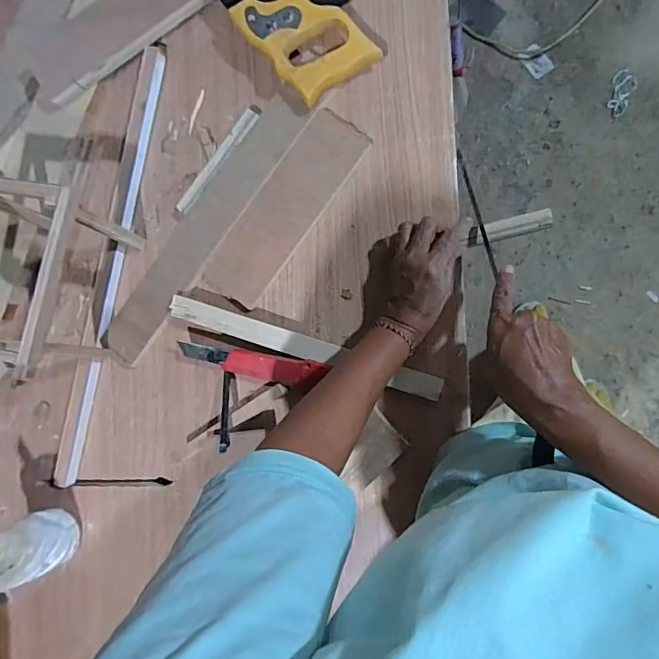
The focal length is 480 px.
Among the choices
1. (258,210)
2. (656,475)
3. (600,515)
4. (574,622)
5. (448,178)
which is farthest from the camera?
(258,210)

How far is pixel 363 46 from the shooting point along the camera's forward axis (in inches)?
19.69

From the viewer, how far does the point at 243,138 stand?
55.3 cm

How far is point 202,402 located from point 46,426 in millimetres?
196

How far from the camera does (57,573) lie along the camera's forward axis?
0.606 metres

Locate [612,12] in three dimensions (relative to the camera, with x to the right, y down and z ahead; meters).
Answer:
(0.705, -0.786, 1.091)

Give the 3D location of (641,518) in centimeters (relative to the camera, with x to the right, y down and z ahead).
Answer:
(17.0, 10.3, 23.6)

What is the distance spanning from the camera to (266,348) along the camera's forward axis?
1.725 ft

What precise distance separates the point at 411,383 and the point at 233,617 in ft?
0.997

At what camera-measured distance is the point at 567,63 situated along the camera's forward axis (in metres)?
1.128

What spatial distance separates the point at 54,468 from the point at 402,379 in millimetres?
423

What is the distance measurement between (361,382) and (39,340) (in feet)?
1.429

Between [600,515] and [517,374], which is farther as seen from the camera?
[517,374]

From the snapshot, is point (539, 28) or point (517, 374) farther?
point (539, 28)

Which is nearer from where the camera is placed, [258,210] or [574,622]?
[574,622]

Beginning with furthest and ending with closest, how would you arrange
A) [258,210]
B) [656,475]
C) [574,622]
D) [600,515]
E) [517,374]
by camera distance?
[258,210]
[517,374]
[656,475]
[600,515]
[574,622]

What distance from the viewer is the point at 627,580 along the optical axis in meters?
0.212

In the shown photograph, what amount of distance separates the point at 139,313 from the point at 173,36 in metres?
0.324

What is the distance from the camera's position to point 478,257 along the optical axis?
45.04 inches

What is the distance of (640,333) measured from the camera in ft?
3.441

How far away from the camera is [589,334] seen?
1.099 metres

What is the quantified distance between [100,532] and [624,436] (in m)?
0.572

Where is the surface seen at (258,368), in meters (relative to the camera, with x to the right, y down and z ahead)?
(-0.069, 0.041, 0.528)
